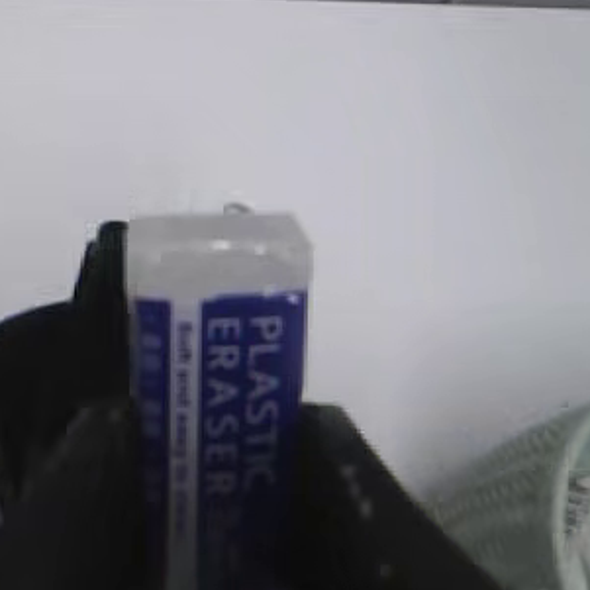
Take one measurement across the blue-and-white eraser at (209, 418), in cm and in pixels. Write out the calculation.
Real span ≈ 1.7 cm
Endpoints: (141, 420), (296, 416)
Span in pixels = √((296 − 141)² + (420 − 416)²) = 155 px
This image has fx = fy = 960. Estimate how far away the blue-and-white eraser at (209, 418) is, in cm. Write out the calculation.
Depth = focal length × real span ÷ span in pixels = 960 × 1.7 ÷ 155 = 10.5 cm
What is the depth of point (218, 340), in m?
0.10
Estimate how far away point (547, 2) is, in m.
0.37
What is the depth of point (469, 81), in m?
0.34
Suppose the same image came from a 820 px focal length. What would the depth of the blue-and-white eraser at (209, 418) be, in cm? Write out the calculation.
Depth = focal length × real span ÷ span in pixels = 820 × 1.7 ÷ 155 = 9.0 cm
